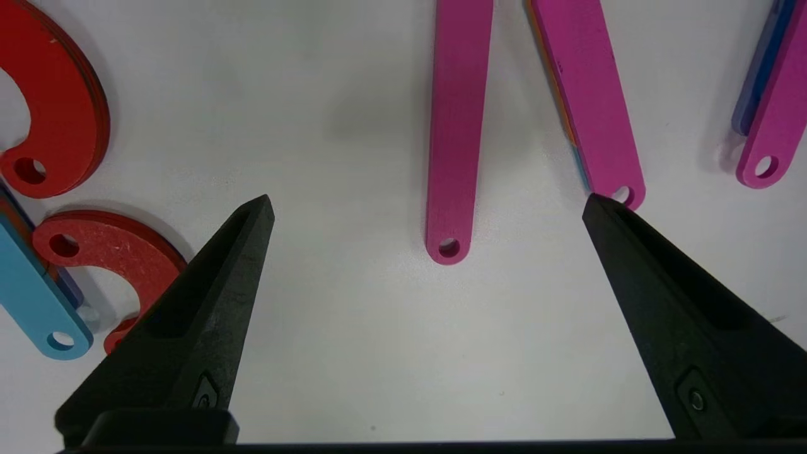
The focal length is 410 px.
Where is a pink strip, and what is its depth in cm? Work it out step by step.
Location: (446, 159)
Edges: (431, 130), (480, 133)
Apparent span = √((480 − 431)² + (133 − 130)²) = 49 px
Physical span ≈ 1.8 cm
Depth = focal length × physical span / apparent span = 410 × 1.8 / 49 = 15.1 cm
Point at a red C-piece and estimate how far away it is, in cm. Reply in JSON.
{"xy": [43, 60], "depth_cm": 12.7}
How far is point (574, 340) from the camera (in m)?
0.20
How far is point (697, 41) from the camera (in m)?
0.15
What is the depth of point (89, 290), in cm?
16.7
